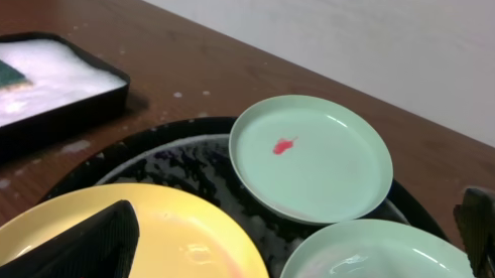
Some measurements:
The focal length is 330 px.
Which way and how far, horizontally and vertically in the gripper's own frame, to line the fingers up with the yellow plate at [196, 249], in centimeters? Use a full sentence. It's 7.6 cm left and 14.8 cm down in the gripper's frame.
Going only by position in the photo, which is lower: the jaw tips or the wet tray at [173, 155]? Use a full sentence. In the photo, the jaw tips appear lower than the wet tray at [173, 155].
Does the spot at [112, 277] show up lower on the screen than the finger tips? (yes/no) Yes.
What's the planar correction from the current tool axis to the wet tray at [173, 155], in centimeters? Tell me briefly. Shift 12.8 cm left and 13.2 cm down.
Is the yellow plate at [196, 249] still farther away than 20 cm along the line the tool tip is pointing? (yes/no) No
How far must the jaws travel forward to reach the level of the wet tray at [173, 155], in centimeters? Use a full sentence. Moving straight along its axis, the tool tip reaches the level of the wet tray at [173, 155] after 23.2 cm.
